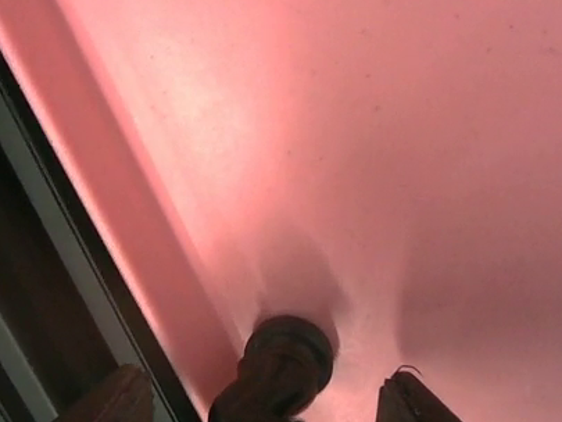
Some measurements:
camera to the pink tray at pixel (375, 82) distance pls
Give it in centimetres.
About 9.0 centimetres.
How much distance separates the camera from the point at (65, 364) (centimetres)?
About 14.2 centimetres.
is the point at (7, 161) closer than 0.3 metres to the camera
Yes.
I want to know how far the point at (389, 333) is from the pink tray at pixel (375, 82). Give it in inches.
About 1.9 inches.
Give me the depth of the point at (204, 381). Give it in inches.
About 4.2 inches.
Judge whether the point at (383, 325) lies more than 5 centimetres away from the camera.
Yes.
